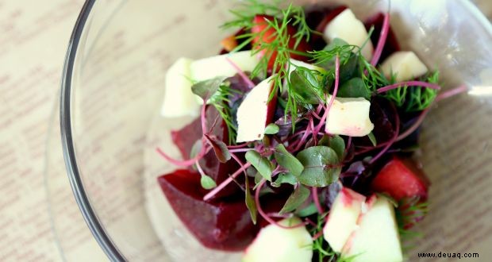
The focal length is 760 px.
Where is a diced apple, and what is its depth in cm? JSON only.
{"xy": [222, 65], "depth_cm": 28.4}
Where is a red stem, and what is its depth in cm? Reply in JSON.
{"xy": [332, 95], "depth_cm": 24.8}
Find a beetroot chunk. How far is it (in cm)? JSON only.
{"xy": [208, 213], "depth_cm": 27.9}
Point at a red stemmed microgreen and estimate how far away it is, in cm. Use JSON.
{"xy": [381, 40], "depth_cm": 28.5}
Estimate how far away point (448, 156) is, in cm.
31.0
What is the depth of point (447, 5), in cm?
30.0
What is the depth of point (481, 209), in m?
0.300
